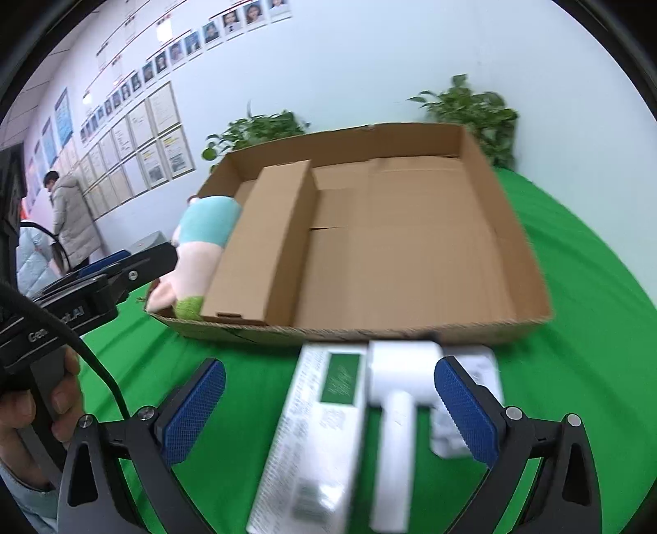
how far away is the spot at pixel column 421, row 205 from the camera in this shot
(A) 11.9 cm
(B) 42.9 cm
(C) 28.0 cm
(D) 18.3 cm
C
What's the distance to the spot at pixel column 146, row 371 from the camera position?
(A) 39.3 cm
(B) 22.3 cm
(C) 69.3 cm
B
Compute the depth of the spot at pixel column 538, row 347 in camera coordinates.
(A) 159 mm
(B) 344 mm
A
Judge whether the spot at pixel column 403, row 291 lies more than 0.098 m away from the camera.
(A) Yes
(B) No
A
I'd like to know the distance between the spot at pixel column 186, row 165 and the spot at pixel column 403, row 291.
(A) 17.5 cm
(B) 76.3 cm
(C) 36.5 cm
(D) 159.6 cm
D
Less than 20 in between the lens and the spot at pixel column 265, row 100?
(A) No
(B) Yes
A
